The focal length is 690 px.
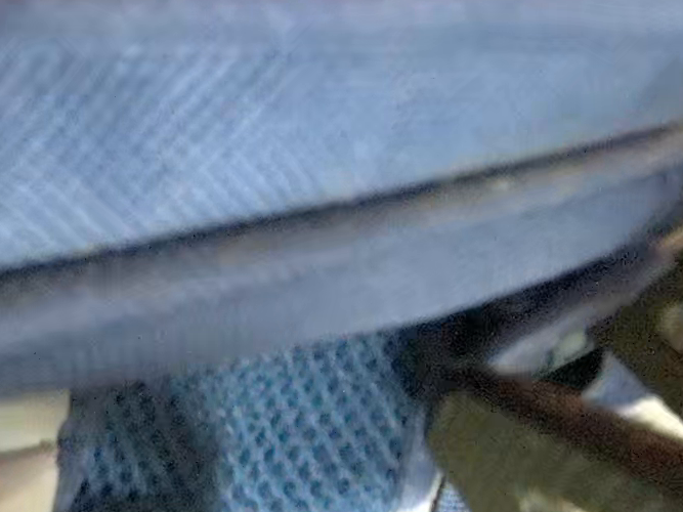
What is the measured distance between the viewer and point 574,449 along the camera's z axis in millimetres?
95

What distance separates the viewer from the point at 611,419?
9.6cm

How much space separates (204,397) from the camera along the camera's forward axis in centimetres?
10.0

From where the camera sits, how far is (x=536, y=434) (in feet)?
0.321

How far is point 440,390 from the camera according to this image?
0.359 feet

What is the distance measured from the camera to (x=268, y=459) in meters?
0.106

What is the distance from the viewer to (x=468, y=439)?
4.19 inches

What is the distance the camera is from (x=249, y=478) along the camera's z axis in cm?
10.4

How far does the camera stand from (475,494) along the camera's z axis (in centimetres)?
10.9
